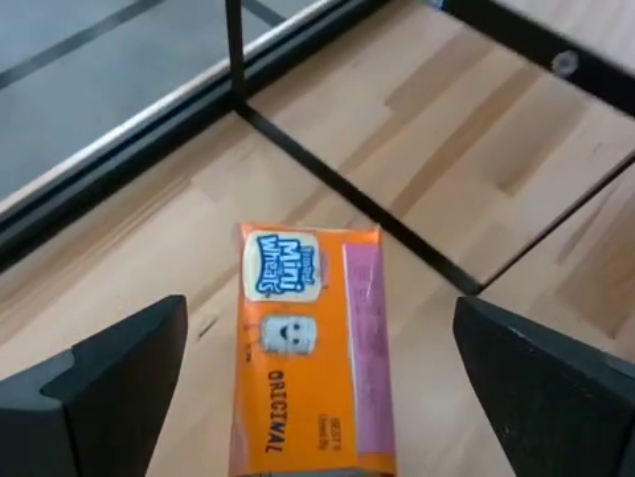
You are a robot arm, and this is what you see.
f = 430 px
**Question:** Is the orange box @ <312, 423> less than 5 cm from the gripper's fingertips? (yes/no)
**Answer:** yes

